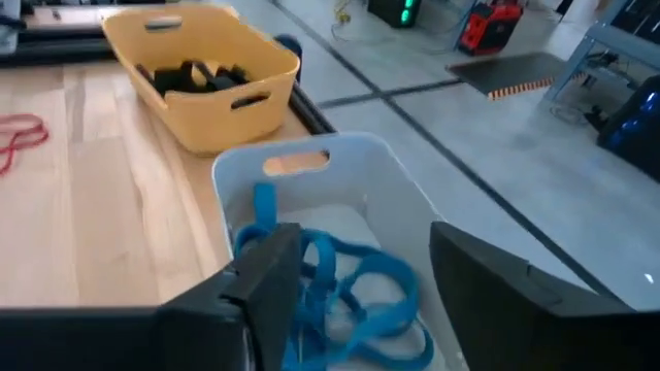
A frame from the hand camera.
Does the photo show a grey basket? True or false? true
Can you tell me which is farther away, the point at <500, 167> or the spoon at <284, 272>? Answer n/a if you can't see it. n/a
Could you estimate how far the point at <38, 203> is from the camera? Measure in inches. 11.1 in
